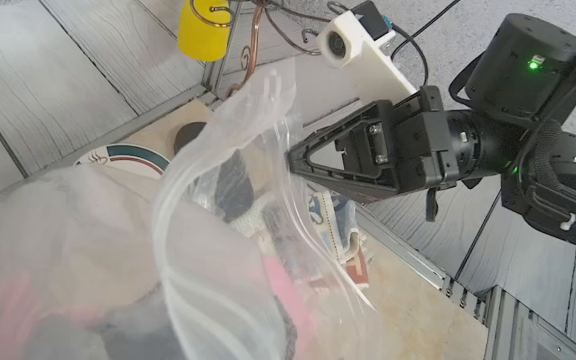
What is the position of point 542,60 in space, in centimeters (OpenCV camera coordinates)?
(16.9, -7.6, 28.5)

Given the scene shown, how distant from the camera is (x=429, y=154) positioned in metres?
0.281

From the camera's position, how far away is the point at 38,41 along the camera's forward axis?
50.4cm

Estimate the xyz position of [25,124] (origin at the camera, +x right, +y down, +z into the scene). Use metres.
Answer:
(-0.369, -0.072, 0.533)

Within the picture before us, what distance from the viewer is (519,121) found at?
32.0 cm

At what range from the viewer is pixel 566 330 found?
837 mm

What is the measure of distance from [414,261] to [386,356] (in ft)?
0.658

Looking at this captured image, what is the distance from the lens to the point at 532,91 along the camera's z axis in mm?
301

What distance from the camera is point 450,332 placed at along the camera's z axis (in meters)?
0.719

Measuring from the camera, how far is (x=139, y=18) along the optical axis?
641 millimetres

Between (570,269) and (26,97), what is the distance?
3.060 ft

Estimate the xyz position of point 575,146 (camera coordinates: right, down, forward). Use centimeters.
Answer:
(21.7, -2.5, 32.9)

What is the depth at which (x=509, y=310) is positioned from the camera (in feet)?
2.623

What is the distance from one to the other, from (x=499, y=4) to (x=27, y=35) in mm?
662

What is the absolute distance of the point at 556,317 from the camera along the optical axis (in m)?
0.832

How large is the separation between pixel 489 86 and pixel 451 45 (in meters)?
0.401

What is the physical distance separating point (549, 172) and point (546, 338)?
0.605 m
